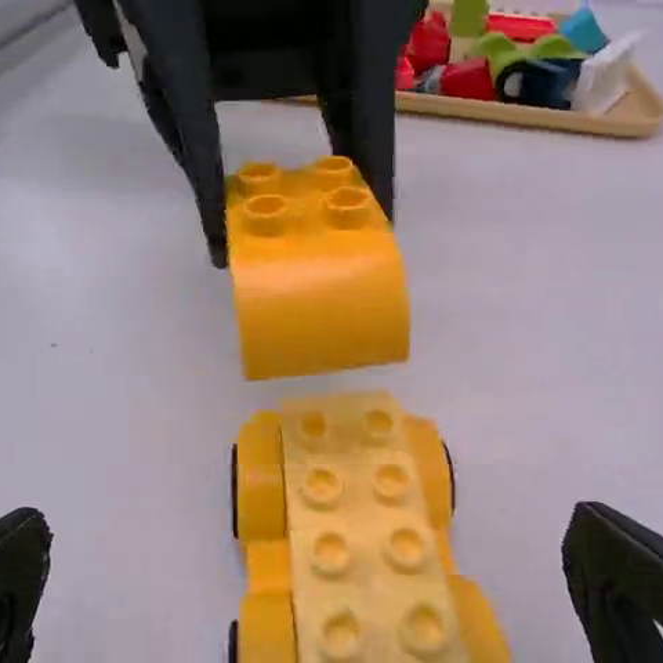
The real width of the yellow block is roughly 1.2 inches.
